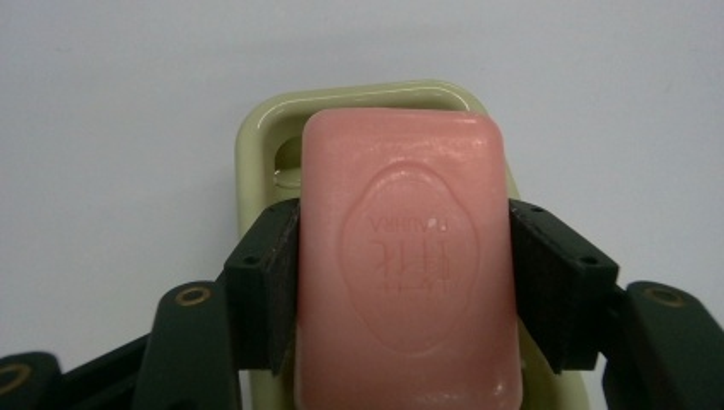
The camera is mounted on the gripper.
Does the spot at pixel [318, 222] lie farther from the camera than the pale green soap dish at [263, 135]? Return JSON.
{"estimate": false}
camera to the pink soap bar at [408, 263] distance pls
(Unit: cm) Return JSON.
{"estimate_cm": 7.9}
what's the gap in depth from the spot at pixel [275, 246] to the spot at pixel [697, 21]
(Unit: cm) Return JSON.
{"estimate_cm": 12.2}
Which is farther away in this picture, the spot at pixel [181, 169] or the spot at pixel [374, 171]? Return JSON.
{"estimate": "spot at pixel [181, 169]"}
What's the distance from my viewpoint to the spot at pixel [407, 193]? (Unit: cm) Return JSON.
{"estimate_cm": 8.2}
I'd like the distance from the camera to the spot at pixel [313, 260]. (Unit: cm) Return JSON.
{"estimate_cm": 8.1}
